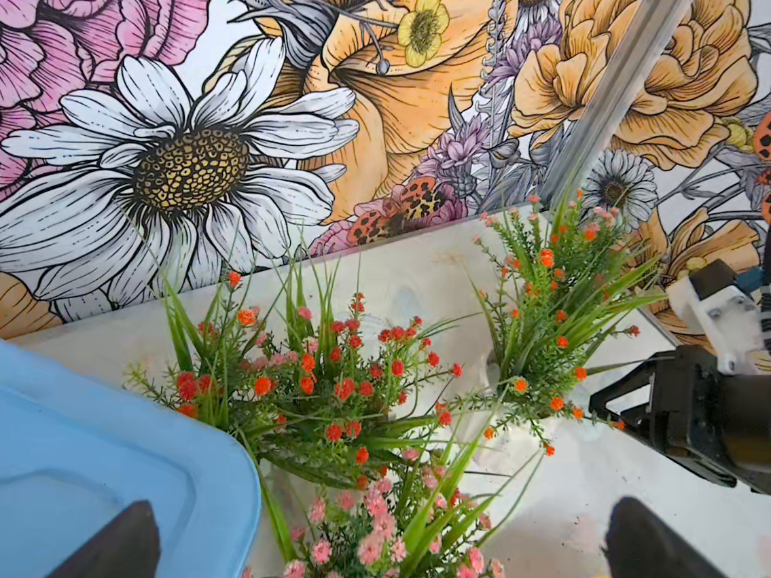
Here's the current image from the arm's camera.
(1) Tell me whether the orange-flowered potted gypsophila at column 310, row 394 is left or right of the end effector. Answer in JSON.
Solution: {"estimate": "left"}
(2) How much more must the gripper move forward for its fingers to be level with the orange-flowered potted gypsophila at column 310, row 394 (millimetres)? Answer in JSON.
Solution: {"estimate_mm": 152}
